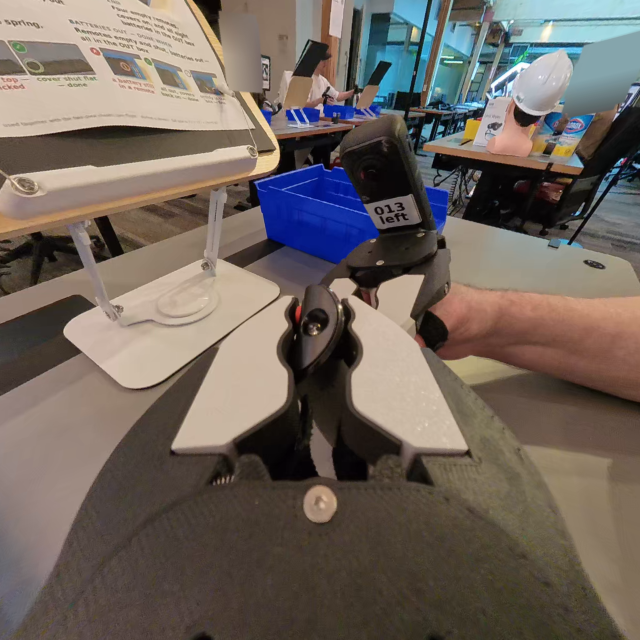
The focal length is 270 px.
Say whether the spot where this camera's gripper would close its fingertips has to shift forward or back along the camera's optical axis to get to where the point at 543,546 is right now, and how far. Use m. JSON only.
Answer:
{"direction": "back", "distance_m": 0.096}

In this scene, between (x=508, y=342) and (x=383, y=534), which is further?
(x=508, y=342)

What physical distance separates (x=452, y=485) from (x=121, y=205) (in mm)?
275

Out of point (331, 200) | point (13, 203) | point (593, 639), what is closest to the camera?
point (593, 639)

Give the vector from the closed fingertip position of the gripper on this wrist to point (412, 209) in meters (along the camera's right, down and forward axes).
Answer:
(0.070, -0.074, 0.062)

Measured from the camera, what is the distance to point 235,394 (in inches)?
2.95

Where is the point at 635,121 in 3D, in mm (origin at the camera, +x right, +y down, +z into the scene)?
(1647, -1038, 1401)

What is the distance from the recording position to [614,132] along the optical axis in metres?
1.49

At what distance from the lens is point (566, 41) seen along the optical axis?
4.61 metres

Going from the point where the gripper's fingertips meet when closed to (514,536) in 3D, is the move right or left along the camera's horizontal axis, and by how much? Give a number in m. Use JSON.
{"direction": "right", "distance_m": 0.034}

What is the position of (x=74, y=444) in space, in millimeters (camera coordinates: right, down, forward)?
(-204, 103, 222)

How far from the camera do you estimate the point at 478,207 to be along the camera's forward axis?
161.8cm

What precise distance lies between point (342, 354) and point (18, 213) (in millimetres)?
224

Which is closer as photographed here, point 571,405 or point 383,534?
point 383,534

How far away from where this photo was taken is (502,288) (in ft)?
1.44

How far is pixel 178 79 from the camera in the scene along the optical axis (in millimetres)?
267

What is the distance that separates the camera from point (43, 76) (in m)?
0.19

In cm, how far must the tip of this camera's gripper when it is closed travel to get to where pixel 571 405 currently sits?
30.8

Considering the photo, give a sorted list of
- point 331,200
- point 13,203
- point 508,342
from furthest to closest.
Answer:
point 331,200
point 508,342
point 13,203

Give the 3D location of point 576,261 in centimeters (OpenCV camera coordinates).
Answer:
(50.7, -11.6, 53.1)

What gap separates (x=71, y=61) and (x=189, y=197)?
3.18 m

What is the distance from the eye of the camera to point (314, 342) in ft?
0.33

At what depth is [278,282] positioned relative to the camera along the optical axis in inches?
16.47

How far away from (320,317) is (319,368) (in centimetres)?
2.0

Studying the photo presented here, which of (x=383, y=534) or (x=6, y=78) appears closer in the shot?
(x=383, y=534)

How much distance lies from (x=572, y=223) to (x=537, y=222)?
5.246ft

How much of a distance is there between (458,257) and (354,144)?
418mm
